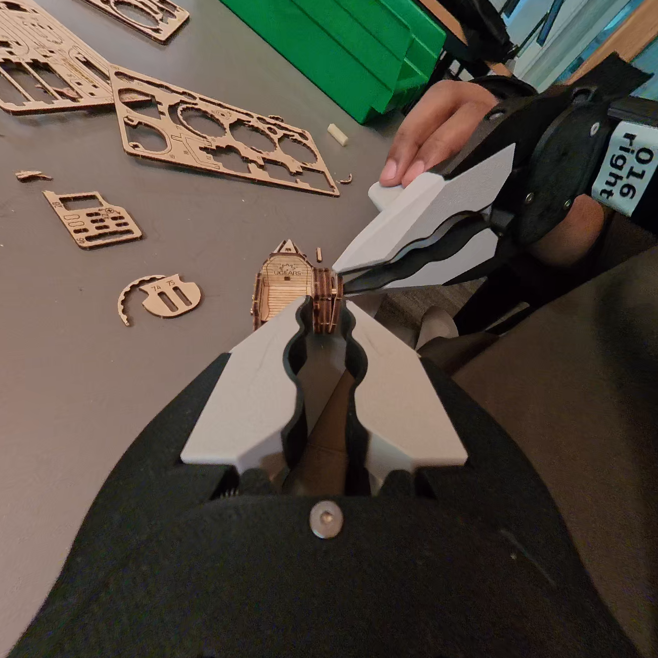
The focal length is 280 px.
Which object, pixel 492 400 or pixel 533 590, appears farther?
pixel 492 400

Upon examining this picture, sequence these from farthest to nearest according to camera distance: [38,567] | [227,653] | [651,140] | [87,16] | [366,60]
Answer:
[366,60], [87,16], [651,140], [38,567], [227,653]

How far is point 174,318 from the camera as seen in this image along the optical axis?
0.471ft

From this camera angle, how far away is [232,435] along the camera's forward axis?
69 millimetres

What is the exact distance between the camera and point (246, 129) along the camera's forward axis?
24.8 cm

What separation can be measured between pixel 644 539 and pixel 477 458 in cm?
12.7

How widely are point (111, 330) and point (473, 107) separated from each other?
0.697ft

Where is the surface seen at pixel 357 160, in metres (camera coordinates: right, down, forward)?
(0.032, -0.192, 0.320)

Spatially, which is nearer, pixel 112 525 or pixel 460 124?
pixel 112 525

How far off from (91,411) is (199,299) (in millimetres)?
67

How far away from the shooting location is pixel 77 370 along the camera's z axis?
0.116 meters

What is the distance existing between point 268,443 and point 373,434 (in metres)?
0.025

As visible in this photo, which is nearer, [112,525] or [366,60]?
[112,525]

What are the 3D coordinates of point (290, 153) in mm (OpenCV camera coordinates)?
(-36, -164, 263)

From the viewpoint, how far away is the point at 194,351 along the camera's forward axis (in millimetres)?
140

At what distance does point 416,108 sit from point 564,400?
0.192m

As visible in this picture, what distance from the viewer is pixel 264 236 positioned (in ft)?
0.651

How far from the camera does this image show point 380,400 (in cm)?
7.8

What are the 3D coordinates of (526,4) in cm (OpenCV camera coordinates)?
(286.9, -471.8, 405.2)

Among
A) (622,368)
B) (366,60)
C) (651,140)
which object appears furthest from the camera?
(366,60)

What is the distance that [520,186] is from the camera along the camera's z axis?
150 millimetres

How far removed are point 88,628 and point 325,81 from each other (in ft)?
1.558

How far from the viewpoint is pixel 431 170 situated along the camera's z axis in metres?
0.135
